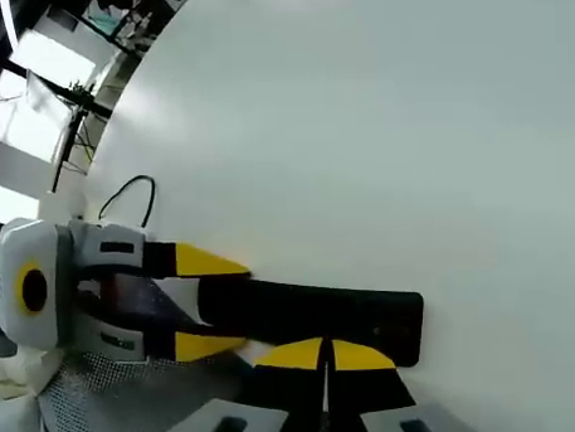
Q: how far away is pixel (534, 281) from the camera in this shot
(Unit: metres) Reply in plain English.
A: Seen from the camera, pixel (534, 281) lies at a depth of 0.083 metres.
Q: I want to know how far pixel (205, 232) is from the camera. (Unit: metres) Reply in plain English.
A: Pixel (205, 232) has a depth from the camera of 0.218 metres.
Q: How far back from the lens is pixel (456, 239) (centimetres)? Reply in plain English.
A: In camera coordinates, pixel (456, 239) has a depth of 11.2 centimetres.
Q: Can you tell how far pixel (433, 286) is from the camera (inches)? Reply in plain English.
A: The camera sees pixel (433, 286) at a depth of 4.5 inches.
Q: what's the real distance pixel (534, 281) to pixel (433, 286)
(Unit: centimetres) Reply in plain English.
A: distance from pixel (534, 281) to pixel (433, 286) is roughly 5.5 centimetres
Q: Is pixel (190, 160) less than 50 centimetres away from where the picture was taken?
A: Yes
